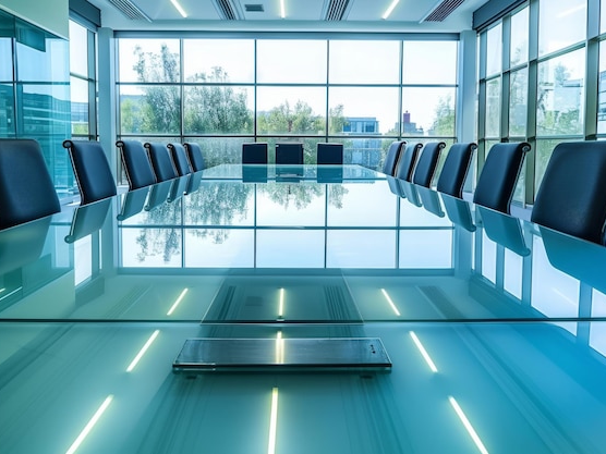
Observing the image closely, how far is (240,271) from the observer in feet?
2.94

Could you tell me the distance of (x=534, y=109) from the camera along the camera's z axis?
7.00 metres

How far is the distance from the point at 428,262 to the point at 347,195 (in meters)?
1.43

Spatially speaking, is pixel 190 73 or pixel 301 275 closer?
pixel 301 275

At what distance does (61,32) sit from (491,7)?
5.52m

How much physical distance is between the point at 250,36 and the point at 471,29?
3.29 m

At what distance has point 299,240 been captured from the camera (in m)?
1.21

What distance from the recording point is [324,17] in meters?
8.32

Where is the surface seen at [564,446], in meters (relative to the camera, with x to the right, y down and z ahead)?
(0.18, 0.16, 0.41)

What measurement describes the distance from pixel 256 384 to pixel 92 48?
29.2ft

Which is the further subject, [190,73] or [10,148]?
[190,73]

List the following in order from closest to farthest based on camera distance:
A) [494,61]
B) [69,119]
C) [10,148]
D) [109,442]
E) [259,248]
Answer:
[109,442] < [259,248] < [10,148] < [69,119] < [494,61]

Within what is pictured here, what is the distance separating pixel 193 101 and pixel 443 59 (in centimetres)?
389

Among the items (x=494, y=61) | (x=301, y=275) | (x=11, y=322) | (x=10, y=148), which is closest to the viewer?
(x=11, y=322)

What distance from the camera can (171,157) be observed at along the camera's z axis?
4696 millimetres

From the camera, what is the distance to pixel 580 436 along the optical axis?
429 millimetres

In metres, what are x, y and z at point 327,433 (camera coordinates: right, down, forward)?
(0.02, 0.15, 0.43)

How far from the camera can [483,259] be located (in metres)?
1.07

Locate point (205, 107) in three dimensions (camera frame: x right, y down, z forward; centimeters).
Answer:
(-152, -187, 898)

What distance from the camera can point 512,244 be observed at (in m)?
1.27

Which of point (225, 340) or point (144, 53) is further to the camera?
point (144, 53)

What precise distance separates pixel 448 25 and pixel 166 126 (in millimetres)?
4533

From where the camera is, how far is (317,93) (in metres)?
8.98
